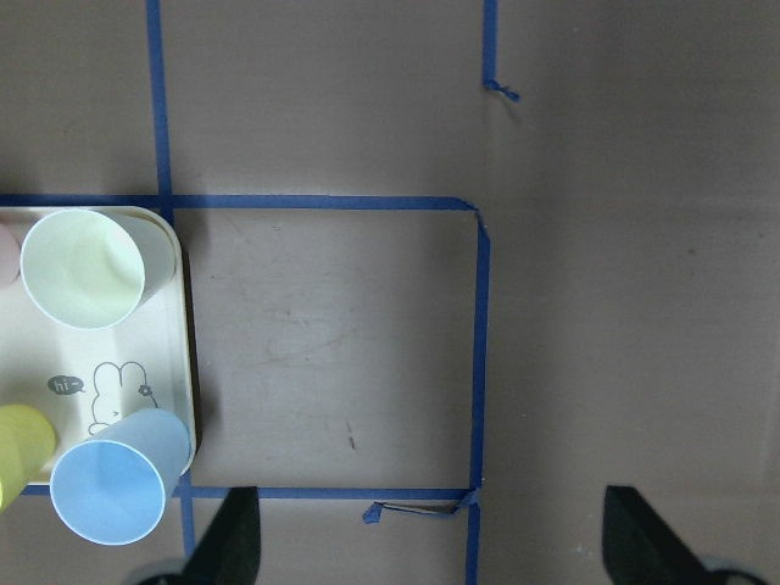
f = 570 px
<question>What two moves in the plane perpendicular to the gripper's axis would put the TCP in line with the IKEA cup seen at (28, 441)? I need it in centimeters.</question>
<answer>Move the gripper 28.6 cm left and 8.1 cm down.</answer>
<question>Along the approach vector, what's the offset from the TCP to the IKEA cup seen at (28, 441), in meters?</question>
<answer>0.250 m forward.</answer>
